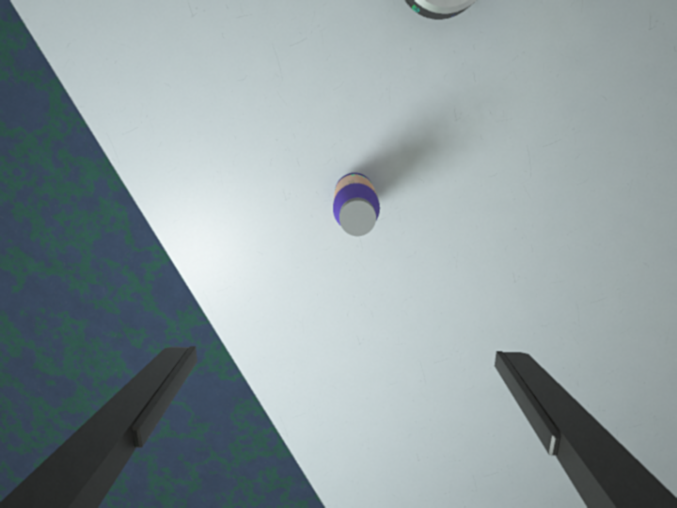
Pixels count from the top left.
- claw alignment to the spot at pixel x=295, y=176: 56 millimeters left; 12 millimeters up.
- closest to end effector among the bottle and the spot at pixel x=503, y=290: The bottle.
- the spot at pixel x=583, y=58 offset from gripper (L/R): 235 millimeters right.
